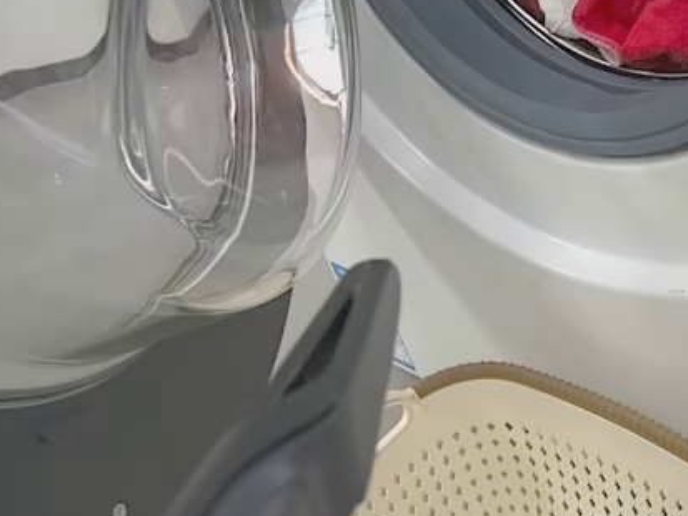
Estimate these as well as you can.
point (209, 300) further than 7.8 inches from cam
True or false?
True.
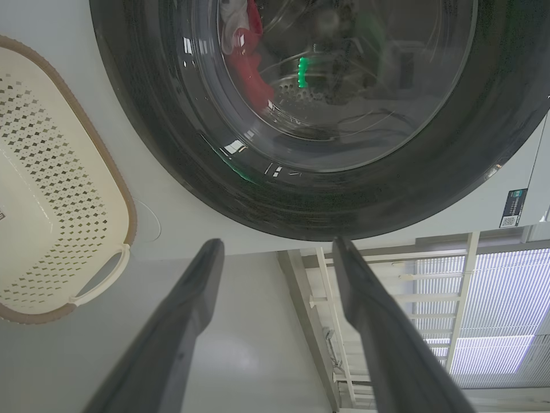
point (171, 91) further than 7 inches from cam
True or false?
True.
